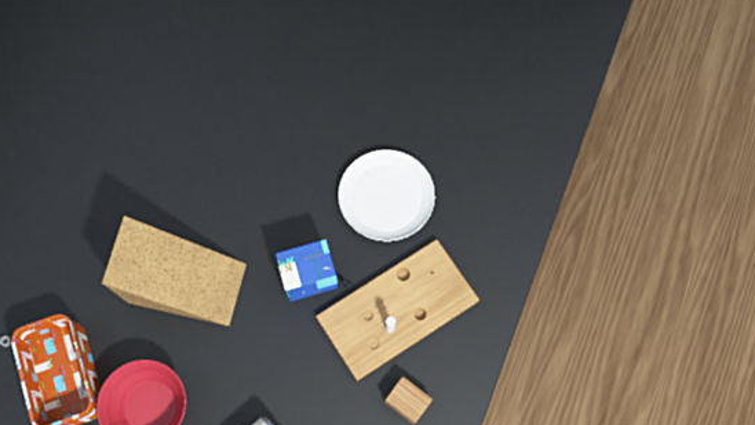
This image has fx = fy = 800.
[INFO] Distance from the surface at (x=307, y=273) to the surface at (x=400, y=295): 13.8 cm
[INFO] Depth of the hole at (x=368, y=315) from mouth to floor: 0.5 cm
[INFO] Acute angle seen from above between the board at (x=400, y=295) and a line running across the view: 33 degrees
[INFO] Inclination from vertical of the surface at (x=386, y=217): 90 degrees
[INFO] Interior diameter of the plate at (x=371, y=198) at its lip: 13.5 cm
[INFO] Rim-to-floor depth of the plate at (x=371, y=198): 1.3 cm
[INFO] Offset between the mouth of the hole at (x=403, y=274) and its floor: 1.1 cm
